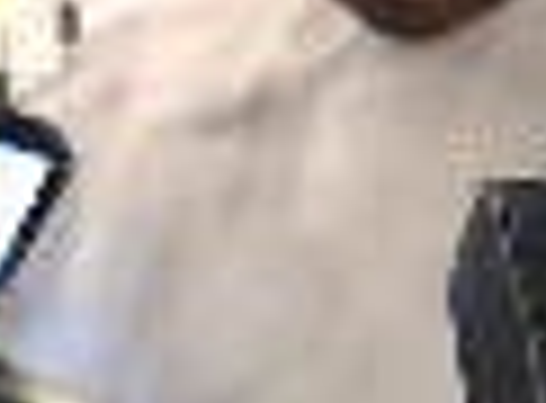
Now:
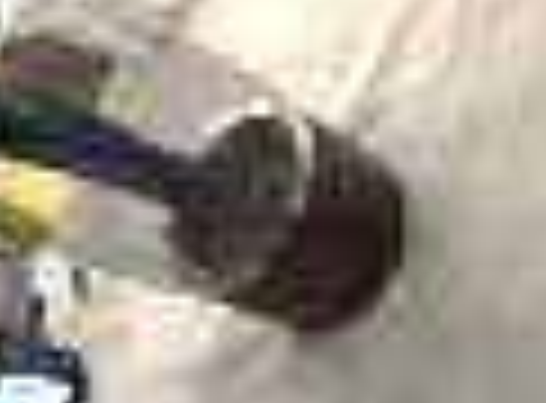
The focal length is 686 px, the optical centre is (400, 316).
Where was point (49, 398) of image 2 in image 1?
[21, 178]
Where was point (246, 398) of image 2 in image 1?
[318, 136]
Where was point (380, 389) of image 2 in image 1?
[524, 96]
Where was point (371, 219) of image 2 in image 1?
out of view
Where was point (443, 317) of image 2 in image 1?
out of view
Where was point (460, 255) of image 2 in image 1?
out of view
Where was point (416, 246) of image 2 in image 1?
out of view
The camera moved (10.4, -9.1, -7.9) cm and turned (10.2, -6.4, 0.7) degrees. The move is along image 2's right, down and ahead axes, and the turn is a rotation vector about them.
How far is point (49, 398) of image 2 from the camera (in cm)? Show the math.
Same point in image 1: (21, 178)
Lens distortion: too large to triangulate
Depth ≈ 63.5 cm
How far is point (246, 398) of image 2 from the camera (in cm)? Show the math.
Same point in image 1: (318, 136)
Lens distortion: small
Corrected for the turn = (318, 136) rotated by (-10.2, 6.4, -0.7) degrees = (395, 263)
Parallax in x = 395 - 246 = 149 px
Pixels from centre = 395 - 400 = -5 px
Depth = (focal length · move right - pixels from centre · move ahead) / parallax = (686 · 10.4 - (-5) · (-7.9)) / 149 = (7134.4 - 39.5) / 149 = 7094.9 / 149 = 47.6 cm
